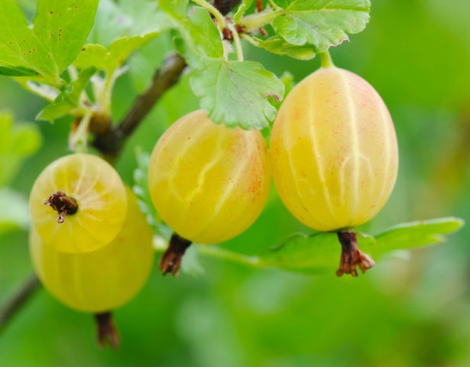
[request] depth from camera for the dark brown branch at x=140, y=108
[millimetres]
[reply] 161mm
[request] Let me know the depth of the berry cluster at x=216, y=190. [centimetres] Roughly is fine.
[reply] 13cm
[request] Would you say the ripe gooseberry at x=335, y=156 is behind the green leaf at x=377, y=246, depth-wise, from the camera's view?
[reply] no
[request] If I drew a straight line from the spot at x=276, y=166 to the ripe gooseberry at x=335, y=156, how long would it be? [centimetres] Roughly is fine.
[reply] 1cm
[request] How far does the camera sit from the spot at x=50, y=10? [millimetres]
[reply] 132mm
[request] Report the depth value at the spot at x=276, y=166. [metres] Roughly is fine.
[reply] 0.14m
